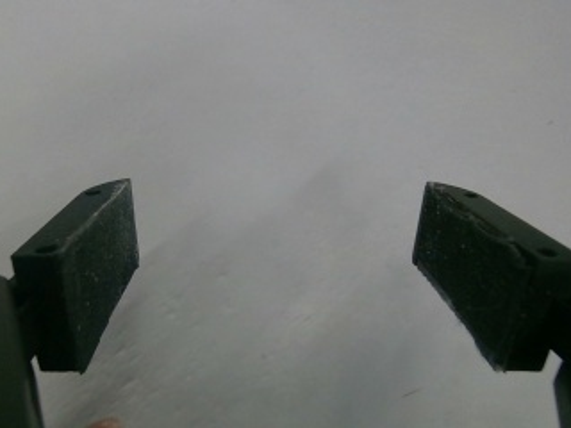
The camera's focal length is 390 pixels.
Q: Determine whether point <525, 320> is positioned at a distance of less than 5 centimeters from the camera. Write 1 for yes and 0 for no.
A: 0
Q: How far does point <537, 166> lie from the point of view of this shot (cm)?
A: 16.6 centimeters
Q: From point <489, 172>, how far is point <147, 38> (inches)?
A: 5.8 inches
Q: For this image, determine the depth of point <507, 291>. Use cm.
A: 7.7 centimeters
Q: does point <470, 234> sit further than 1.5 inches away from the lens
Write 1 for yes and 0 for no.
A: 1
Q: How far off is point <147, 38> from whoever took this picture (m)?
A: 0.151 meters
